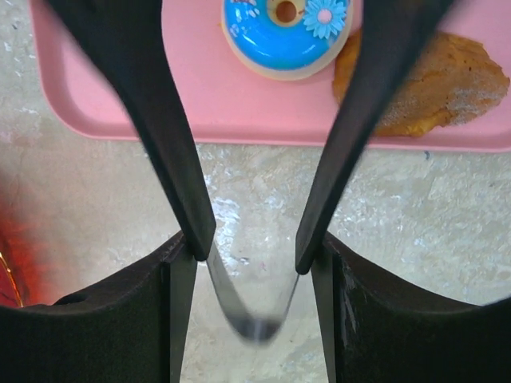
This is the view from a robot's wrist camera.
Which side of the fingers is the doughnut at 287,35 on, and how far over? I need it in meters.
0.017 m to the right to line up with the doughnut at 287,35.
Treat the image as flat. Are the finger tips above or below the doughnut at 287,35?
In the image, the finger tips are below the doughnut at 287,35.
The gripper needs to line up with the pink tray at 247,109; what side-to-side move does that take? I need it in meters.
Close to 0.005 m to the left.
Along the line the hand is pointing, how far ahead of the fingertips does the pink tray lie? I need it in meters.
Looks like 0.097 m.
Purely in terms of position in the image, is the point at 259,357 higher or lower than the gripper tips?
In the image, the point at 259,357 appears lower than the gripper tips.
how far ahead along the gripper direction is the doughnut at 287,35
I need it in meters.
About 0.091 m.
